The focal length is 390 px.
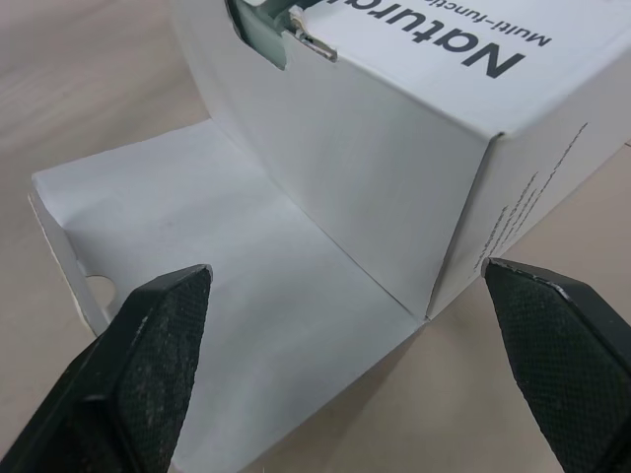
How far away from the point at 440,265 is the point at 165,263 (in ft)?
0.340

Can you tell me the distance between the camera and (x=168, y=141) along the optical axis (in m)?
0.192

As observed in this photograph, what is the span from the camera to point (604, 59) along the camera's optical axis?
75mm

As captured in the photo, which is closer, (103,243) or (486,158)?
(486,158)

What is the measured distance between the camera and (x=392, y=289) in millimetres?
129

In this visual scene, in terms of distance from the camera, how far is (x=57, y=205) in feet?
0.548

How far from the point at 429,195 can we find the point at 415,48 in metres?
0.031

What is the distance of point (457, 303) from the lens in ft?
0.434

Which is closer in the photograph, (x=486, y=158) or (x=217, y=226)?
(x=486, y=158)

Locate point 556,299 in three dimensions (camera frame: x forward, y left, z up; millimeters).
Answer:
(71, -44, -12)

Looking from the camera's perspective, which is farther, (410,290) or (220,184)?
(220,184)

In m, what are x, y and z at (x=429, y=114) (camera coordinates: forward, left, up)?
(0.074, -0.021, 0.023)

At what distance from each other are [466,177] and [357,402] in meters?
0.076

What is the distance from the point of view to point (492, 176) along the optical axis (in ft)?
0.244

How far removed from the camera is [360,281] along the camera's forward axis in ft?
0.460

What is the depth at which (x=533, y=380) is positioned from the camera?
0.077 m

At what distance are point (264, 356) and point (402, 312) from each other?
0.048 m

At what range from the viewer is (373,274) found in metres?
0.136

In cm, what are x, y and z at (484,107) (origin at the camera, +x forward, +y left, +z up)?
(6.9, -3.0, 2.3)

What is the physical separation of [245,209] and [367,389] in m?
0.088

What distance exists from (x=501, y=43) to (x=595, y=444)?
7.5 centimetres

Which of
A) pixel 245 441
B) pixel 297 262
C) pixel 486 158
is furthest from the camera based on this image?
pixel 297 262

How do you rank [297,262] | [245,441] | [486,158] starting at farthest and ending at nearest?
[297,262]
[245,441]
[486,158]
